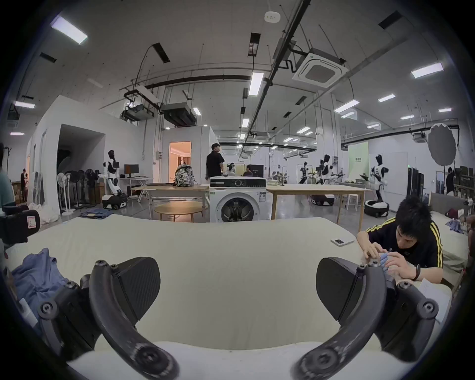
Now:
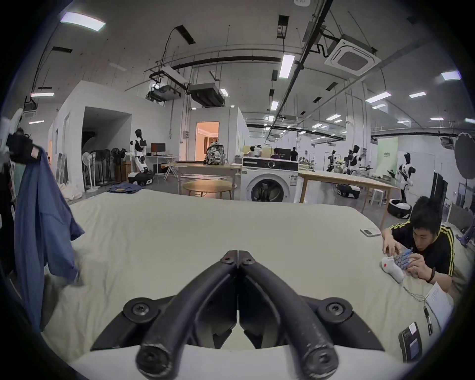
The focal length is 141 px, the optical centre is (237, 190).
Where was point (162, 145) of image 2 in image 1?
[135, 166]
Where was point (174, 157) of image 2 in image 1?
[147, 179]
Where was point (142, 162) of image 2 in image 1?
[115, 184]
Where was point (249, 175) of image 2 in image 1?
[217, 195]
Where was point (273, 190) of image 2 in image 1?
[244, 208]
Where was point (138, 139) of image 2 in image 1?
[111, 161]
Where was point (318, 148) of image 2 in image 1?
[290, 161]
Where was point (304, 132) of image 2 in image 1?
[276, 147]
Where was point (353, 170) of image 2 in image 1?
[326, 178]
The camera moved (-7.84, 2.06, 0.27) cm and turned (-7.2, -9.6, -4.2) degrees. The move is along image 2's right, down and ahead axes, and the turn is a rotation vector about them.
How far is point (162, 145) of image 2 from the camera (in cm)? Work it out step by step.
Match in image 1: (135, 166)
Lens distortion: too large to triangulate
Depth by eye ≈ 501.9 cm
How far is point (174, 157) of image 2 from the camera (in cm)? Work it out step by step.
Match in image 1: (147, 179)
Lens distortion: too large to triangulate
Depth by eye ≈ 546.6 cm
